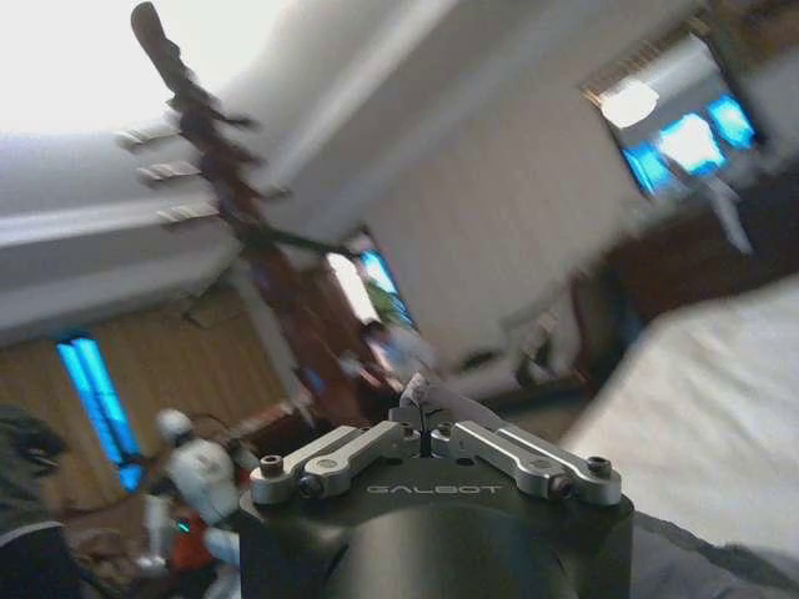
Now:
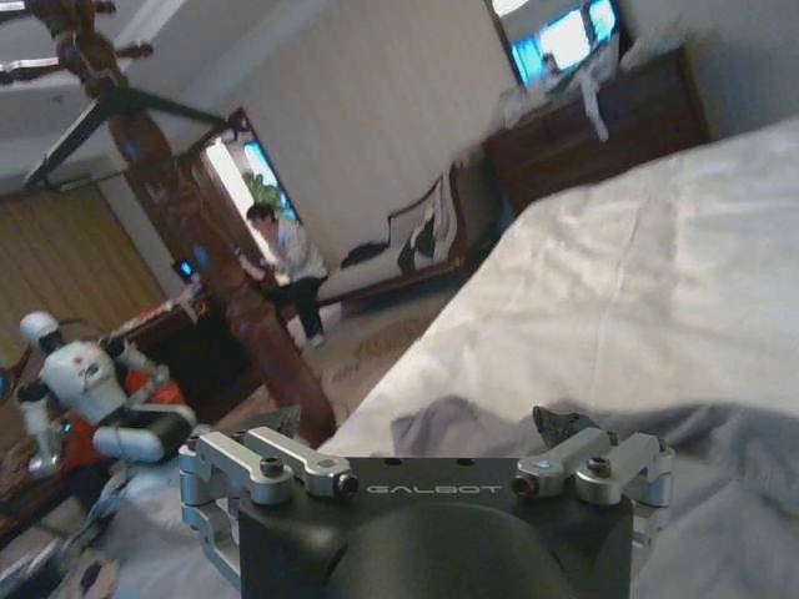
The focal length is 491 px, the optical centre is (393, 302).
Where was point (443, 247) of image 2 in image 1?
[566, 361]
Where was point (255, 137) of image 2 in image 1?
[376, 249]
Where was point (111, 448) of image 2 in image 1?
[220, 551]
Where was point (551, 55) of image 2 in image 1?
[675, 163]
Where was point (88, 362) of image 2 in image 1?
[210, 461]
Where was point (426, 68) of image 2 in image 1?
[542, 182]
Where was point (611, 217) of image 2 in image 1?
[772, 348]
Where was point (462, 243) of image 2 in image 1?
[586, 358]
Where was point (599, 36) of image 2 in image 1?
[734, 143]
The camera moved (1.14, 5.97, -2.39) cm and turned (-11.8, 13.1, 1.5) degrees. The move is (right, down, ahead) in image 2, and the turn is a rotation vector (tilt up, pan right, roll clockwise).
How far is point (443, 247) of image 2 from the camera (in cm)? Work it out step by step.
In image 1: (566, 361)
Lens distortion: small
Corrected for the turn = (566, 361) rotated by (11.8, -13.1, -1.5) degrees = (447, 256)
Disparity in y = 256 − 247 = 9 px, too small to triangulate
Depth ≈ 329.0 cm
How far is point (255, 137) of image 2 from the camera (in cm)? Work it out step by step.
In image 1: (376, 249)
Lens distortion: small
Corrected for the turn = (376, 249) rotated by (11.8, -13.1, -1.5) degrees = (254, 140)
Disparity in y = 140 − 137 = 3 px, too small to triangulate
Depth ≈ 457.5 cm
